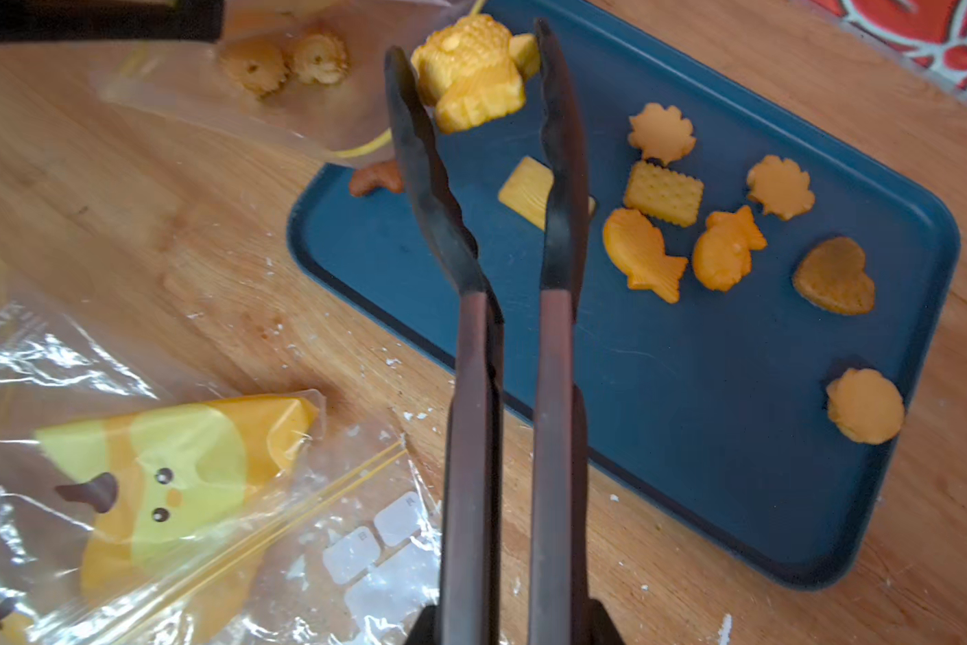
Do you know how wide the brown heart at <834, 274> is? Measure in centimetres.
4.7 centimetres
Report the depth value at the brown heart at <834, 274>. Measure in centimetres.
29.2 centimetres
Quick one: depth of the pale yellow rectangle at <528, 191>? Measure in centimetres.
29.9 centimetres
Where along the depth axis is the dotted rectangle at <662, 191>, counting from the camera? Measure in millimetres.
303 millimetres
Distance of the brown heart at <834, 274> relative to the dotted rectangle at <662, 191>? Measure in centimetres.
11.9 centimetres
